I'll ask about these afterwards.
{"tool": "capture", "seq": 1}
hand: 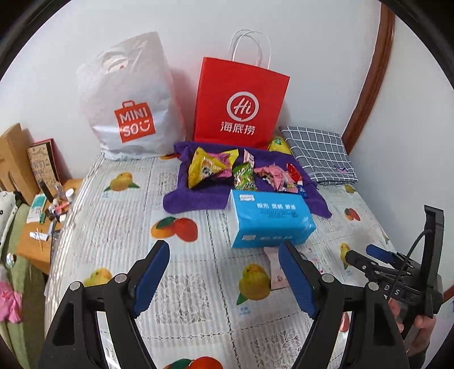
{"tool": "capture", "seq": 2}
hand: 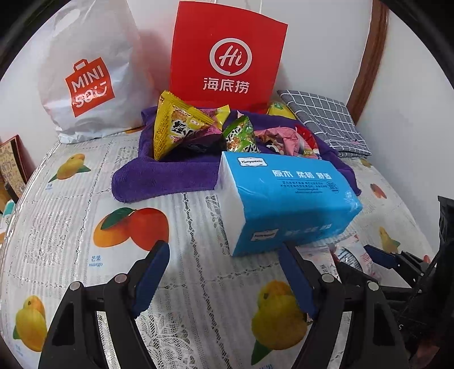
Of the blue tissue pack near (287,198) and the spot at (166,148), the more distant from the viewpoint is the spot at (166,148).
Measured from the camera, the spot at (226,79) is 29.5 centimeters away.
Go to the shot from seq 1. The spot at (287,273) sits 9.3 centimeters from the camera.
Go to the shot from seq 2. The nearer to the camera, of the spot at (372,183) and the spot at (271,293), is the spot at (271,293).
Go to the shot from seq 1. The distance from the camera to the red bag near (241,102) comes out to 39.8 centimeters.
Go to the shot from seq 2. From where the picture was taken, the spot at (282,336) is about 10.4 centimeters away.
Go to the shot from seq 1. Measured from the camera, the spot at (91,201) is 29.2 centimeters away.
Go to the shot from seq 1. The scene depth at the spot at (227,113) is 41.8 centimeters.
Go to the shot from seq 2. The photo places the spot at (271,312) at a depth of 12.1 centimeters.
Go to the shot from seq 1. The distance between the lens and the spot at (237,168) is 38.2 centimeters.
